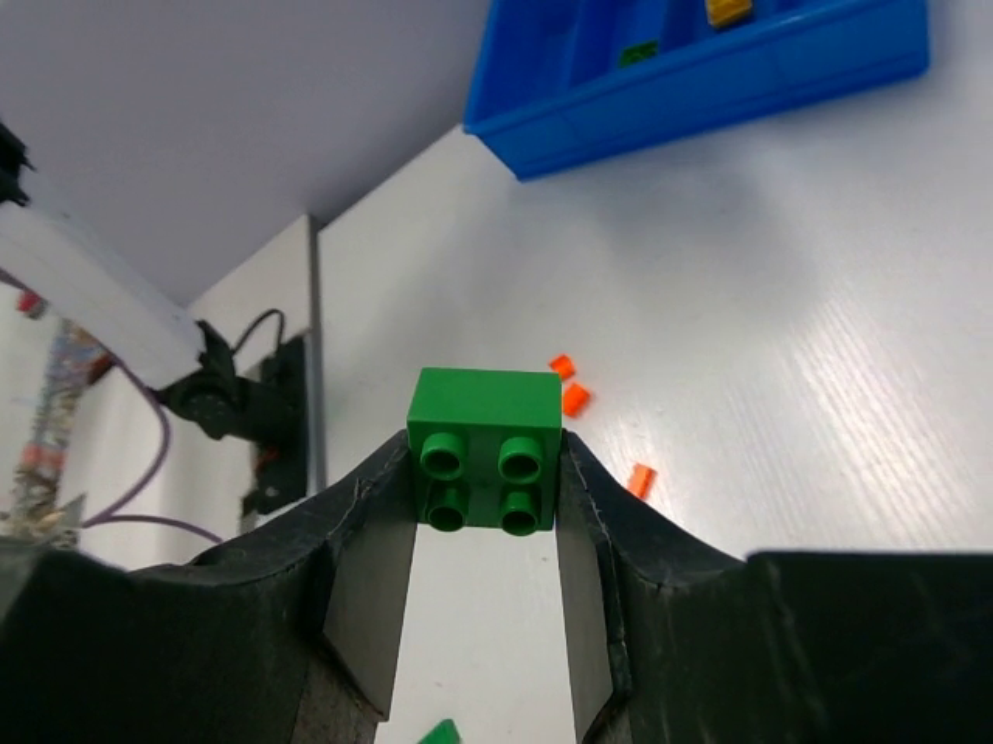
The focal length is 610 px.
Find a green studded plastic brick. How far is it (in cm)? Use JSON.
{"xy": [484, 427], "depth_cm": 12.2}
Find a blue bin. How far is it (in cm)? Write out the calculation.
Pixel: (556, 104)
Opposite edges: (472, 89), (860, 89)
Size in pixels = 860 - 472 = 388 px
True size: about 31.1 cm
Distance from the camera = focal length * true size / size in pixels = 610 * 31.1 / 388 = 48.9 cm
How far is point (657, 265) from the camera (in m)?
0.471
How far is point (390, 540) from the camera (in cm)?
11.0
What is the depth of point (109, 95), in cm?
63.7
